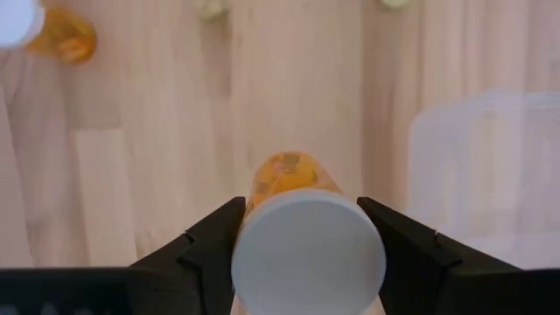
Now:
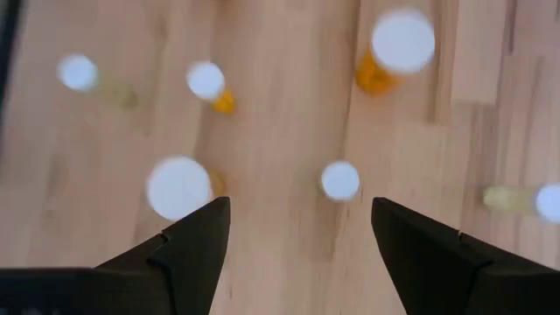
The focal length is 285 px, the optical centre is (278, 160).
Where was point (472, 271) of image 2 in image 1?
on the gripper
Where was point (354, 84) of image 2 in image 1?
out of view
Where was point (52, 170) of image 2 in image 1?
out of view
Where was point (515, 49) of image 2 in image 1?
out of view
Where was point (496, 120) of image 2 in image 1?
out of view
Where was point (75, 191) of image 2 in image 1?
out of view
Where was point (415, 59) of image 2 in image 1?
out of view
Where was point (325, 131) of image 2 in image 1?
out of view
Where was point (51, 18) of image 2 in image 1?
out of view
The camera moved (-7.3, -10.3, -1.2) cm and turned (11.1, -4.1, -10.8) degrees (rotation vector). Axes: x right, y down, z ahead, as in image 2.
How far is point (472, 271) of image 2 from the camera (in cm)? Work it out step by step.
Match in image 1: it moves with the camera, so can't triangulate
Estimated depth ≈ 5.9 cm
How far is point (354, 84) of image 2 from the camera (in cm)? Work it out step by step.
Match in image 1: out of view, so can't triangulate
Estimated depth ≈ 27.2 cm
